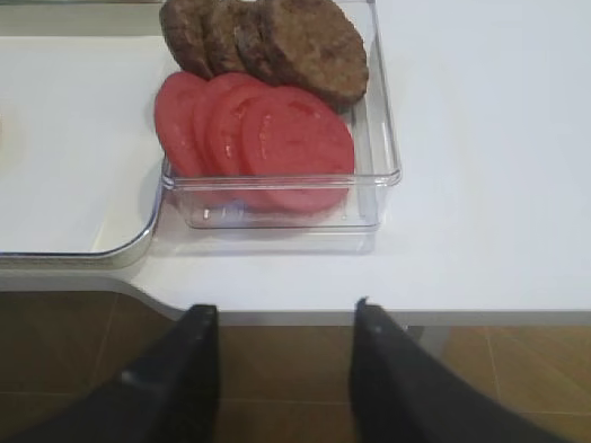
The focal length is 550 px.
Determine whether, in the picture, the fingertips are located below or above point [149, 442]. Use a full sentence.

In the picture, the fingertips are above point [149, 442].

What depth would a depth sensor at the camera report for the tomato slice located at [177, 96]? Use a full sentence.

Along the camera's viewing axis, the tomato slice located at [177, 96] is 32.9 centimetres out.

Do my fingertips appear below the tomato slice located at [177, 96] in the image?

Yes.

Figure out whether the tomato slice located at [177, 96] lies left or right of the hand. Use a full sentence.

For alignment with the tomato slice located at [177, 96], the direction of travel is left.

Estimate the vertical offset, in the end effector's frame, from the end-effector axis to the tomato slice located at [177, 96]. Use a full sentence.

In tool coordinates, the vertical delta from the gripper's pointing axis to the tomato slice located at [177, 96] is 2.2 centimetres up.

